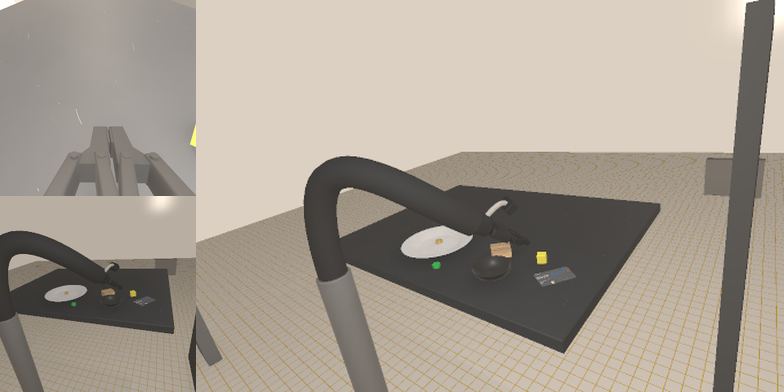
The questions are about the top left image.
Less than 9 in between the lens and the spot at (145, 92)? yes
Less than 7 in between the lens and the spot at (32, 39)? no
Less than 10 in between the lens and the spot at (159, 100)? yes
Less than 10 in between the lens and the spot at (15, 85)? yes
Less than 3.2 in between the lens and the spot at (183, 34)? no
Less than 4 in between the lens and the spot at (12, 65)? no
